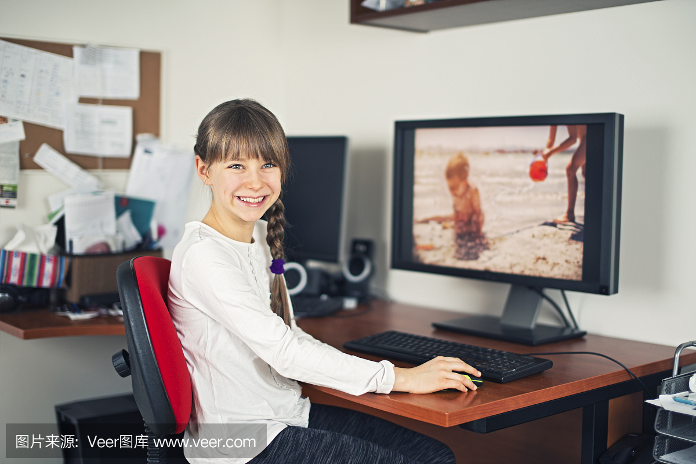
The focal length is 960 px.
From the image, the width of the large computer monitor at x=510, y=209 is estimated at 0.52 m.
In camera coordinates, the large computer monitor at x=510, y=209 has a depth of 2.19 m.
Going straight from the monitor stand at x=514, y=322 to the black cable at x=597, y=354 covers 0.26 m.
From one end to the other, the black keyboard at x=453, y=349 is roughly 0.41 m.
